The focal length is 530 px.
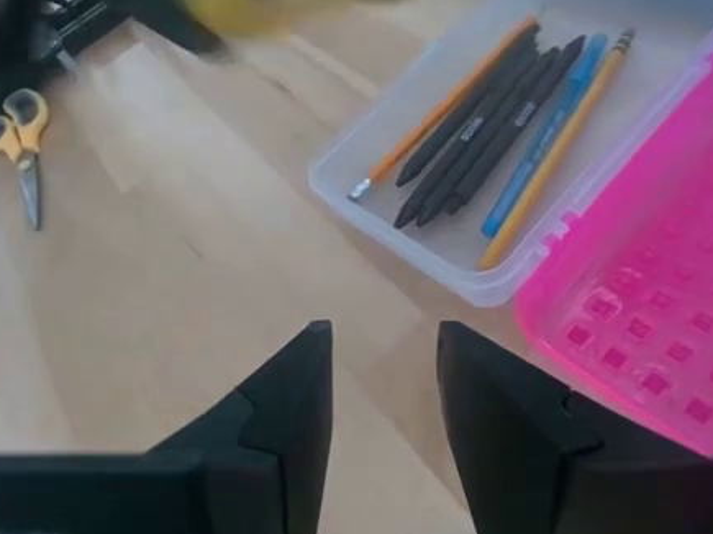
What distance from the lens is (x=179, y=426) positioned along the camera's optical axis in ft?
0.89

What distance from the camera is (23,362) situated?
32.5 cm

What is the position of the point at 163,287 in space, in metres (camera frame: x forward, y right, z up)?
(0.325, -0.120, -0.013)

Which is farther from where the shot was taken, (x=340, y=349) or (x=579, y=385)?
(x=340, y=349)

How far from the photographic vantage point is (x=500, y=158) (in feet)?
0.97

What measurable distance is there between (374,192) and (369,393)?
12.1 cm

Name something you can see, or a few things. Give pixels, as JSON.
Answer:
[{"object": "clear plastic pencil case", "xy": [559, 90]}]

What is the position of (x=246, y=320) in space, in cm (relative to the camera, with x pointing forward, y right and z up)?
(29.4, -6.1, -3.0)

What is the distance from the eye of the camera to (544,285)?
23.0cm

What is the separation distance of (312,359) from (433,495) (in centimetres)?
15.9

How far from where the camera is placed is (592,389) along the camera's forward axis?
22.0 cm

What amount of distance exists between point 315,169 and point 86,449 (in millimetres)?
197

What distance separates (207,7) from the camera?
131mm

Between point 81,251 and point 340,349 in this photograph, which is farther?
point 81,251

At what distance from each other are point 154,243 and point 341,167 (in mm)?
137

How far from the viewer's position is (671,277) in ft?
0.77

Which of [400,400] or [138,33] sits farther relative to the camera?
[138,33]

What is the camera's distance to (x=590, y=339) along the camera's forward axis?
229 millimetres
